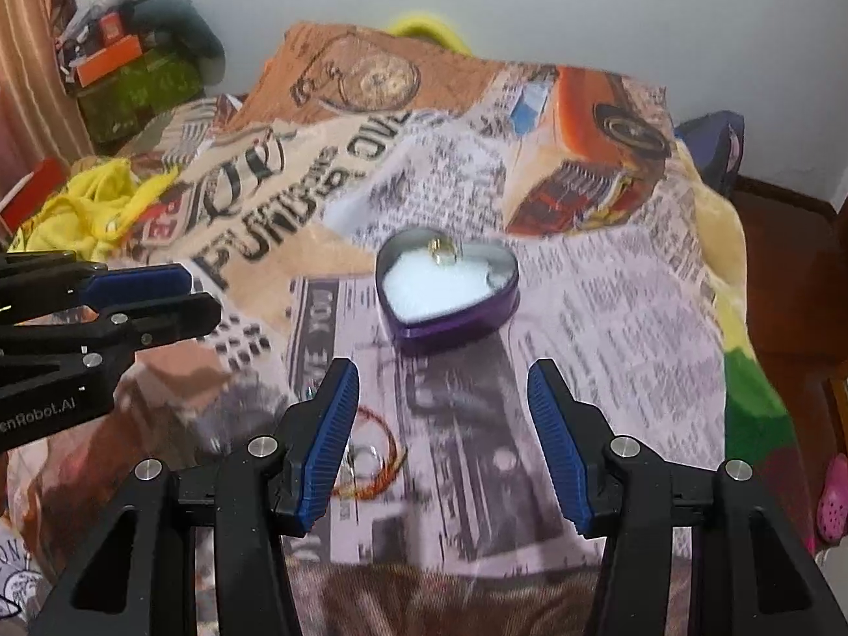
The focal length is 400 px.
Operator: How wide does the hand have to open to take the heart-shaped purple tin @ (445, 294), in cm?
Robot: approximately 9.3 centimeters
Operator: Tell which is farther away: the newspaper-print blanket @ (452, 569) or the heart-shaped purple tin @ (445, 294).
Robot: the heart-shaped purple tin
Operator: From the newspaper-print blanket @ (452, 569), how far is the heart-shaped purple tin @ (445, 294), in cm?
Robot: approximately 17.3 centimeters
